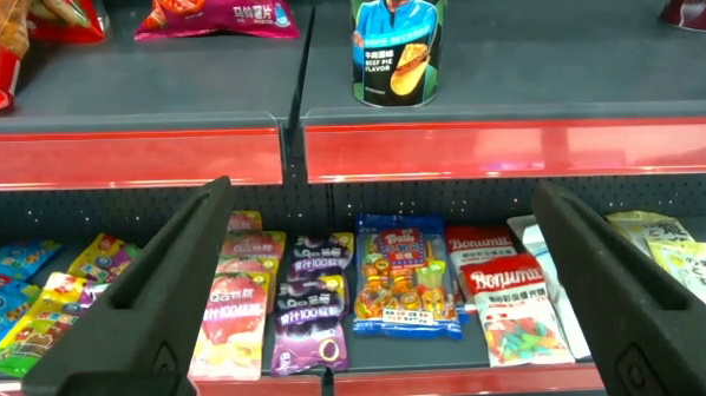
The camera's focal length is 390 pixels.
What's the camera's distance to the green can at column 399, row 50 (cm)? 24.9 cm
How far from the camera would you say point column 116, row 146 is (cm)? 26.7 cm
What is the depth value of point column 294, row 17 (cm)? 43.3 cm
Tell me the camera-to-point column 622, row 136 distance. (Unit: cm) 26.4 cm
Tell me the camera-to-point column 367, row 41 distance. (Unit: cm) 25.3 cm
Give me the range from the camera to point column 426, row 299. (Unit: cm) 58.3 cm
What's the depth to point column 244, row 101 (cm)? 28.8 cm
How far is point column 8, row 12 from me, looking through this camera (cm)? 32.6 cm
